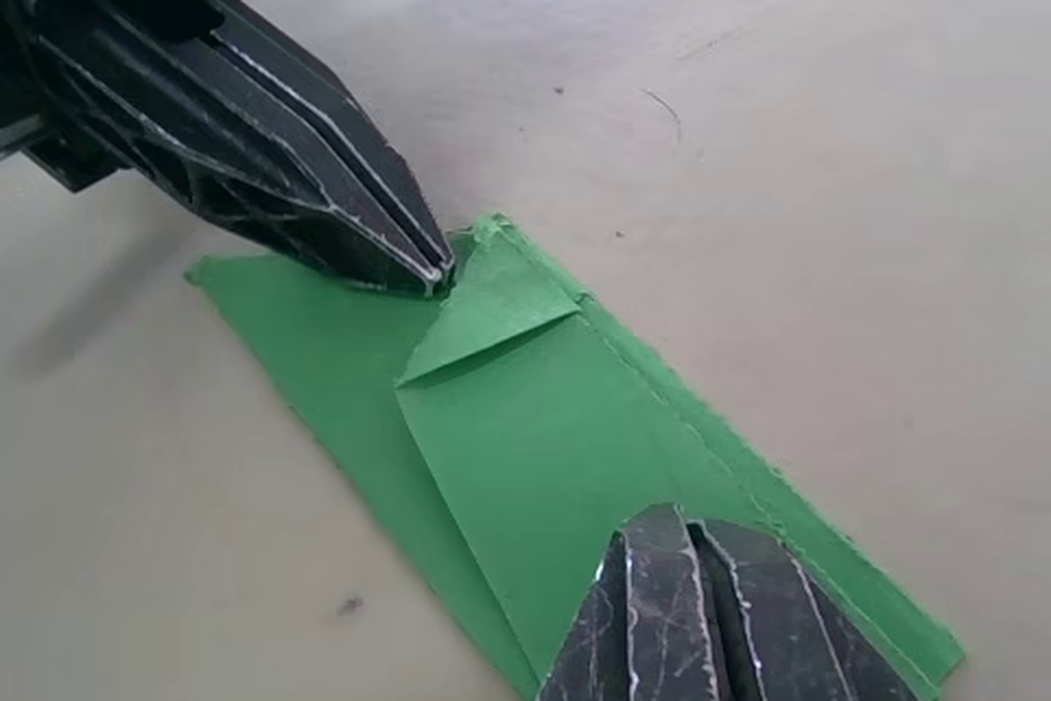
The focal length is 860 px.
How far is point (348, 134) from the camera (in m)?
0.14
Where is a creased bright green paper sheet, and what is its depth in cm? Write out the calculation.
Pixel: (499, 420)
Edge pixels: (448, 607), (670, 371)
Span in the image = √((670 − 448)² + (607 − 371)²) = 324 px
Real span ≈ 4.5 cm
Distance = focal length × real span / span in the image = 860 × 4.5 / 324 = 11.9 cm
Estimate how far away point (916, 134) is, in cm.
14.0
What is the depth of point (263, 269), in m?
0.15
